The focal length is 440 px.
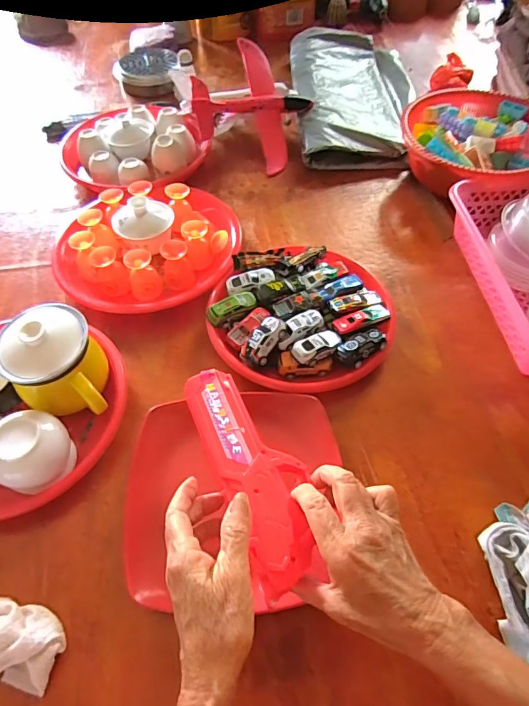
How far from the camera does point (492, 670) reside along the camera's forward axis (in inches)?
10.72

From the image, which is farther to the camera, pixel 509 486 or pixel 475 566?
pixel 509 486

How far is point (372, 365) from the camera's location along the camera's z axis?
503mm

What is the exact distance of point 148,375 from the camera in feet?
1.73

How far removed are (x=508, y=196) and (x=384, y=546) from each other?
0.54 metres

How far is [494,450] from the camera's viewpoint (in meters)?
0.47

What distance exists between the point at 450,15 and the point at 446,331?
1015mm

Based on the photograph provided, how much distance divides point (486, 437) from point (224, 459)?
29.4 cm

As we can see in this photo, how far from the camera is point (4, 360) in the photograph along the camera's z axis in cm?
43.2

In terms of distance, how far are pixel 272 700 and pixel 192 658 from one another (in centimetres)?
12.8

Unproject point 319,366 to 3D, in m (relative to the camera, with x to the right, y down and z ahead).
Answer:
(0.063, 0.016, 0.507)

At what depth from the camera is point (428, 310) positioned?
579mm

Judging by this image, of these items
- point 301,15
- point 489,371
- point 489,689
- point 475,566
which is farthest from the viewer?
point 301,15

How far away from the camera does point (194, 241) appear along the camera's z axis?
59.0cm

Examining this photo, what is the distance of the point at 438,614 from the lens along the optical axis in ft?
0.96

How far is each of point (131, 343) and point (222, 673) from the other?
1.233ft

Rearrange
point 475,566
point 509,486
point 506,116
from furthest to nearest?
point 506,116, point 509,486, point 475,566

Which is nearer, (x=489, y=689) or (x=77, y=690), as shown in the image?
(x=489, y=689)

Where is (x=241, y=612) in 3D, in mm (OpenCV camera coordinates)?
(-15, 166, 283)

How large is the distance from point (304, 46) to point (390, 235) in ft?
1.75

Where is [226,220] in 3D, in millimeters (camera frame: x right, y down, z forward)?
(-56, -194, 646)

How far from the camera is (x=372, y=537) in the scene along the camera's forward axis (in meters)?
0.31

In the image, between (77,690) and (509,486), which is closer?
(77,690)
